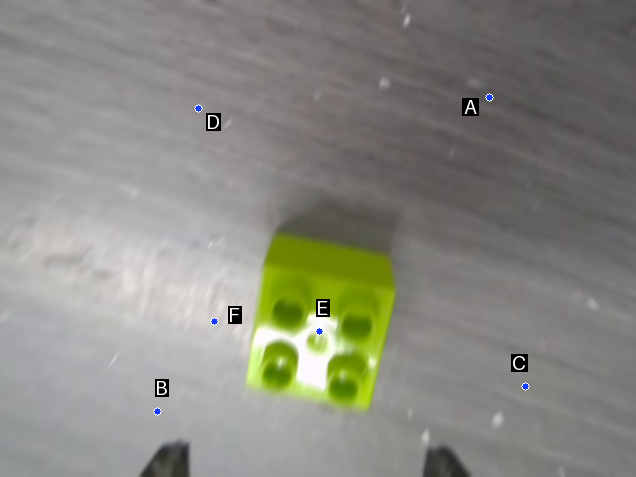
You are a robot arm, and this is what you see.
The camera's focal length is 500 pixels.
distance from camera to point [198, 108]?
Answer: 12.2 cm
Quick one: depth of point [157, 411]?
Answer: 15.6 cm
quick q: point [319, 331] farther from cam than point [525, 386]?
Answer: no
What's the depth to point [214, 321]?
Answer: 14.3 cm
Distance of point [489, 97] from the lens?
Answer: 11.6 cm
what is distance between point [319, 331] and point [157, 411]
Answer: 6.7 cm
